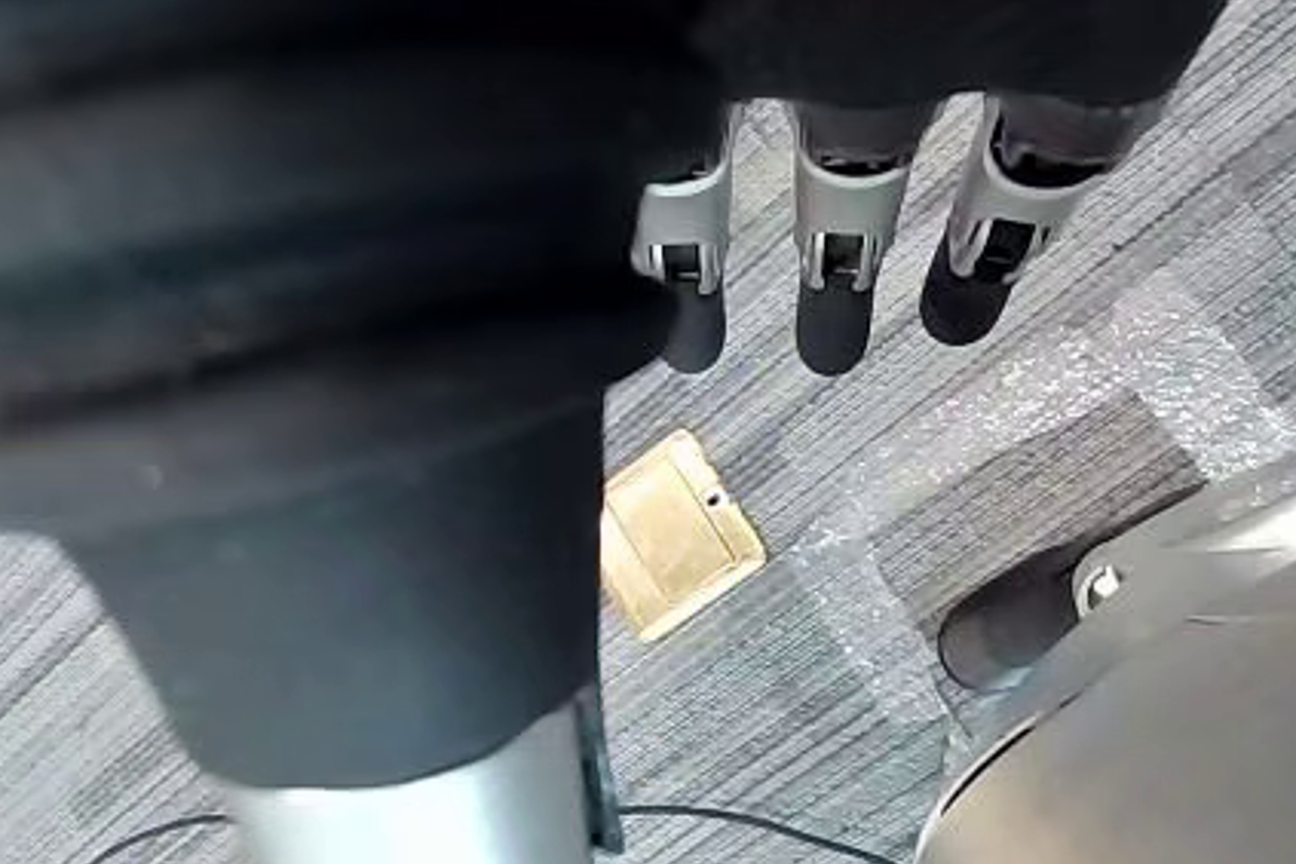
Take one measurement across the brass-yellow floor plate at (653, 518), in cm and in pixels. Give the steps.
Real size ≈ 10.6 cm
Edges: (622, 471), (708, 601)
Size in the image = √((708 - 622)² + (601 - 471)²) = 156 px
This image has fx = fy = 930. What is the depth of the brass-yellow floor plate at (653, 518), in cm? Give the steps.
Distance = focal length · real size / size in the image = 930 · 10.6 / 156 = 63.2 cm
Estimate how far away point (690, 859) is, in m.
0.614
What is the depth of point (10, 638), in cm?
78.5
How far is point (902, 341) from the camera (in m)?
0.572
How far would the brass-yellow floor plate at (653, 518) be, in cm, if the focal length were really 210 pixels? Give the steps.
Distance = focal length · real size / size in the image = 210 · 10.6 / 156 = 14.3 cm
